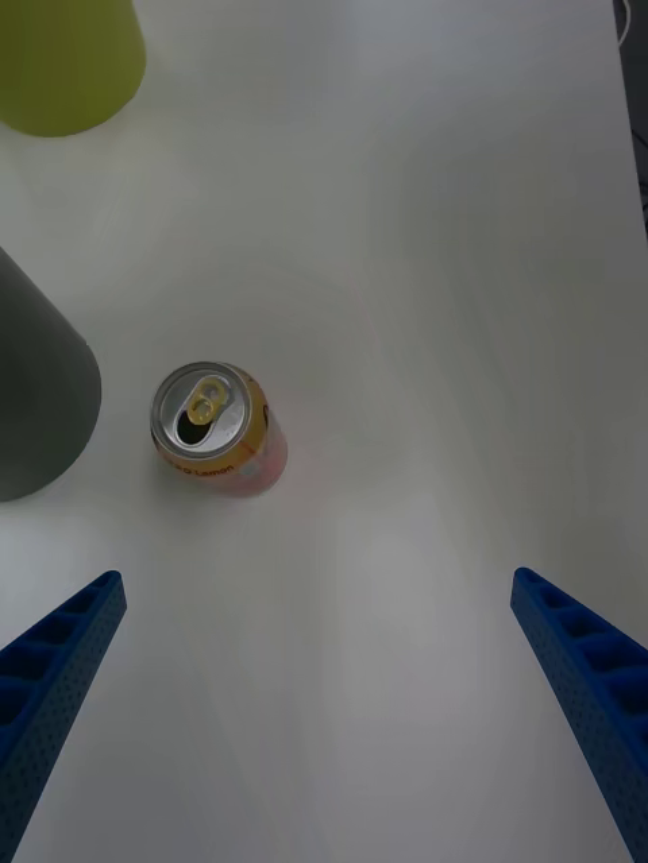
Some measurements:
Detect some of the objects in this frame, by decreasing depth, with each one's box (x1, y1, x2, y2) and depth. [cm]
- yellow-green cup: [0, 0, 146, 136]; 42.1 cm
- dark gray cup: [0, 249, 101, 500]; 33.9 cm
- soda can: [151, 361, 288, 496]; 27.8 cm

